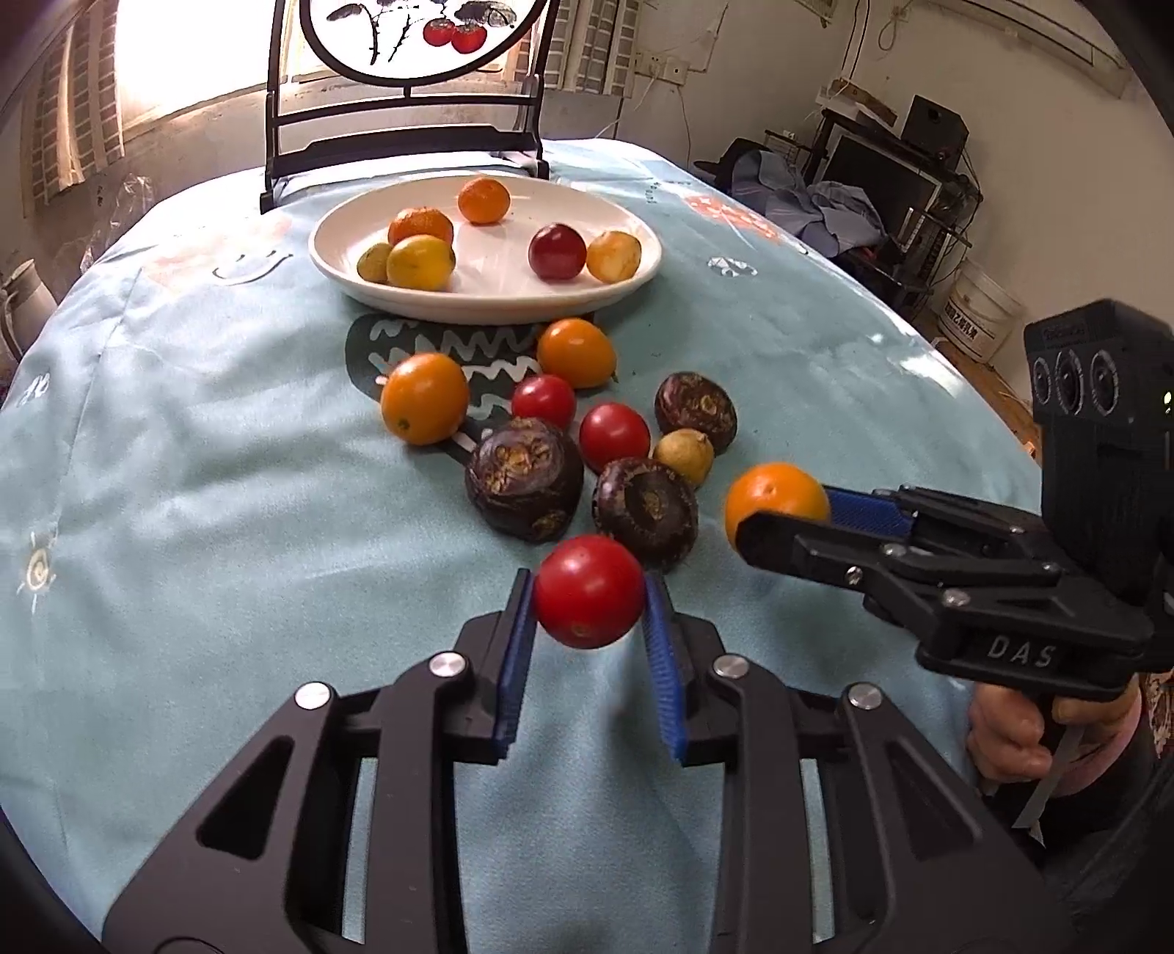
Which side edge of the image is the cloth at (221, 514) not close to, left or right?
Right.
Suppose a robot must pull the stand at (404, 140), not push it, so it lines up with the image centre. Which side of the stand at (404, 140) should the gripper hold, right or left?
Right.
